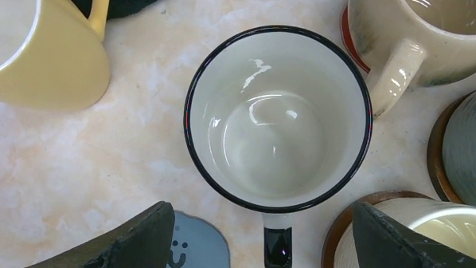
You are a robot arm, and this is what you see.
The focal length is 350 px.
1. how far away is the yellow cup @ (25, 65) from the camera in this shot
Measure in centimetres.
18 cm
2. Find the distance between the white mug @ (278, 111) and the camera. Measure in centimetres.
25 cm
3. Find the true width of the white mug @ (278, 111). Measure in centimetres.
9 cm
